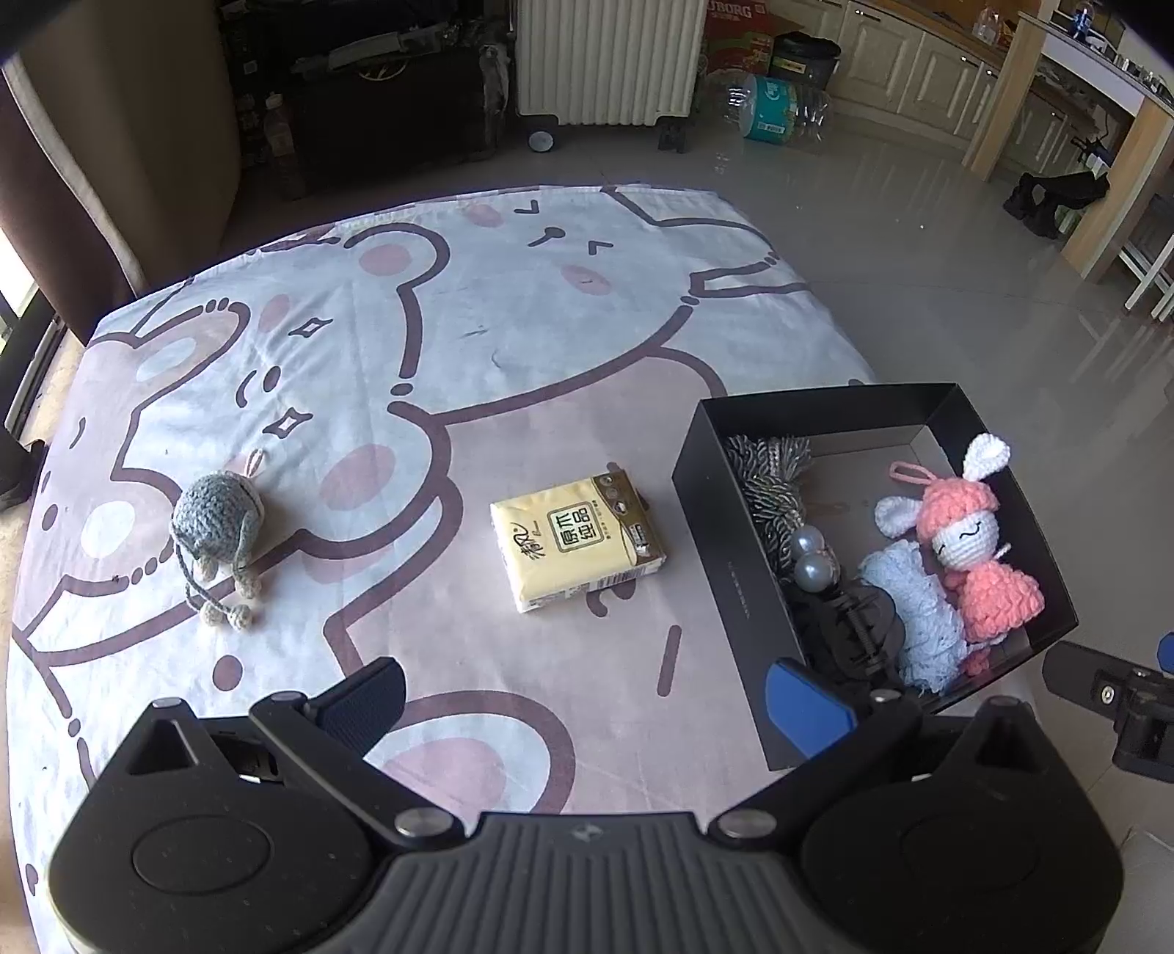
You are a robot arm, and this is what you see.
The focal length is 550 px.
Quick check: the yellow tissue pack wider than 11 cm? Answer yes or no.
No
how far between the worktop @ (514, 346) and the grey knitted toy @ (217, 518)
22.3 cm
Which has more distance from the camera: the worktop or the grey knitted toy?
The worktop
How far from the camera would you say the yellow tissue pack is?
26.6 cm
